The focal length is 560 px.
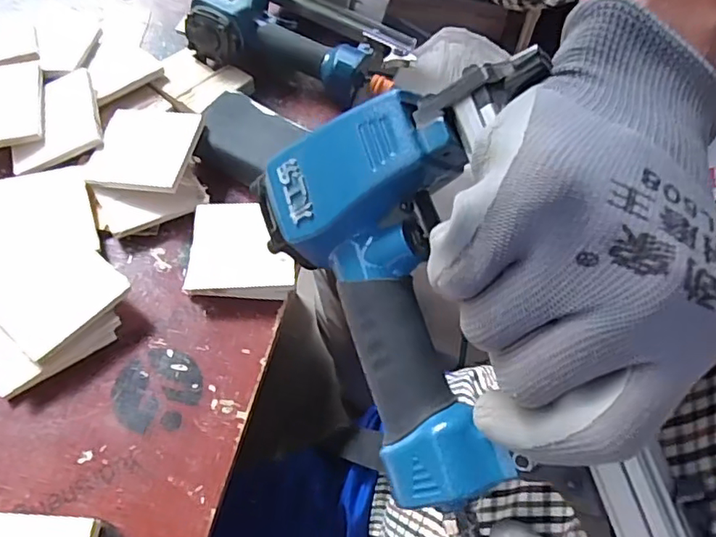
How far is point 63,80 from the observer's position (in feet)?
1.779

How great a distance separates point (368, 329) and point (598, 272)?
0.106 metres

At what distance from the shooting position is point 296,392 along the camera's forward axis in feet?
3.223

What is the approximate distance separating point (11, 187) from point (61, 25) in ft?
0.748

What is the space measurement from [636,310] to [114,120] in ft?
1.690

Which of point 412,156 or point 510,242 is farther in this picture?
point 412,156

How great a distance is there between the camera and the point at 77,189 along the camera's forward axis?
504 mm

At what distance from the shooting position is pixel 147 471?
410 mm

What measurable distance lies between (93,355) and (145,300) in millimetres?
61

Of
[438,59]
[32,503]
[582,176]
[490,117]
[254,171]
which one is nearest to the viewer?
[582,176]

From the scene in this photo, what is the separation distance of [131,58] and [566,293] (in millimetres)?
579

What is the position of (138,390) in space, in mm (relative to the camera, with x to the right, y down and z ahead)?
(-174, 97, 441)

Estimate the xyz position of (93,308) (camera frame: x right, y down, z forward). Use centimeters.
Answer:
(-21.2, 3.2, 44.4)

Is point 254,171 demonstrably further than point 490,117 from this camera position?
Yes

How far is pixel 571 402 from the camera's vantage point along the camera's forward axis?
0.177m

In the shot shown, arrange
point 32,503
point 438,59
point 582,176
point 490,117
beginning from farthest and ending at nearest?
point 438,59 > point 32,503 > point 490,117 > point 582,176

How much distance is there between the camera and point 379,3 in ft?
2.327

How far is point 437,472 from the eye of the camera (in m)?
0.219

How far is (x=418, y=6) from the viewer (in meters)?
1.602

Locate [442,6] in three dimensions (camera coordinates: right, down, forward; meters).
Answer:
(0.243, -0.754, 1.600)

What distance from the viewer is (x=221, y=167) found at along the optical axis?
0.549 meters

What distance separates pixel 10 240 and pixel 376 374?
38.7 centimetres

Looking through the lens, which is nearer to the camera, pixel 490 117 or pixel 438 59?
pixel 490 117
